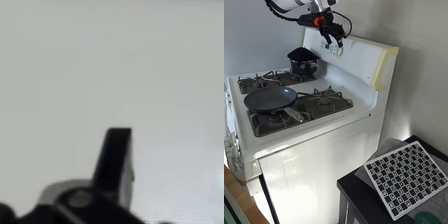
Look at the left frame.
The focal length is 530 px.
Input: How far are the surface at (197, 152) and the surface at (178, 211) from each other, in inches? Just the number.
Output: 1.0
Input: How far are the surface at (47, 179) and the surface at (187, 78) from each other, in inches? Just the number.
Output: 3.0
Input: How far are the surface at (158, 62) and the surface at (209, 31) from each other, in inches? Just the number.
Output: 1.2
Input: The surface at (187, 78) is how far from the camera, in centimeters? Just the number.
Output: 23.9
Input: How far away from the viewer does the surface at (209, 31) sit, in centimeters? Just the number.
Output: 24.9
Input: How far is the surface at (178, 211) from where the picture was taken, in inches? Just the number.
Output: 8.4
